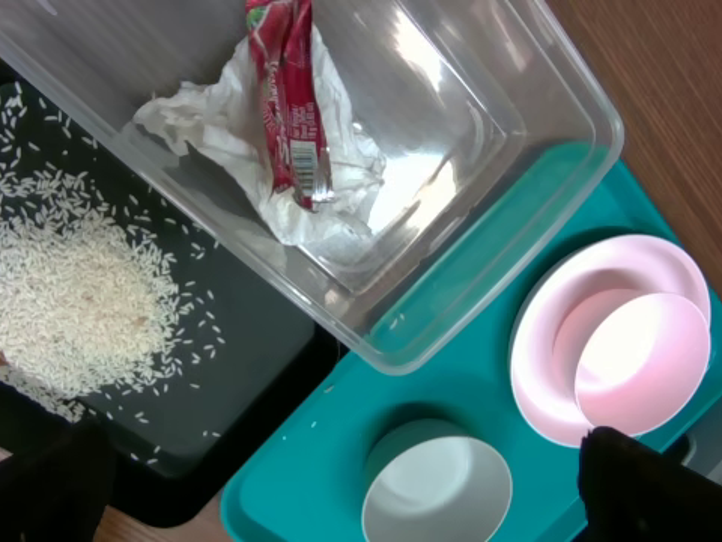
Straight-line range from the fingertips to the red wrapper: 21.1 cm.
